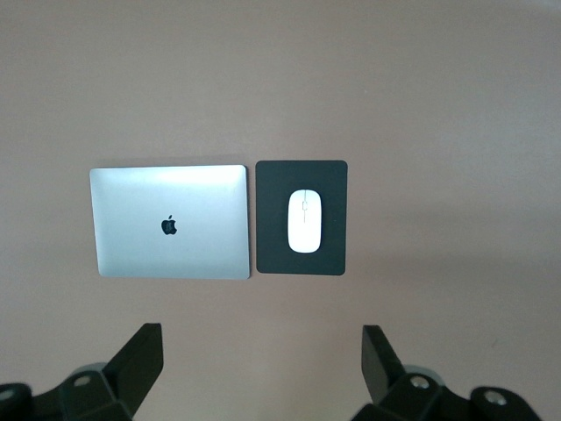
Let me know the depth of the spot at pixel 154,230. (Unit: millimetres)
643 mm.
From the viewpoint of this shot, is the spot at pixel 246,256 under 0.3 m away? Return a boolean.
False
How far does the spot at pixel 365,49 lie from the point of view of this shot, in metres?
0.571 m.
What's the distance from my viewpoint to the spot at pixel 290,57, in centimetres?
58.5 cm.
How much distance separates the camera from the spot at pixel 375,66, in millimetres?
573 mm.
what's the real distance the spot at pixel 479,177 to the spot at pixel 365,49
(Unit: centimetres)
29.2 cm.
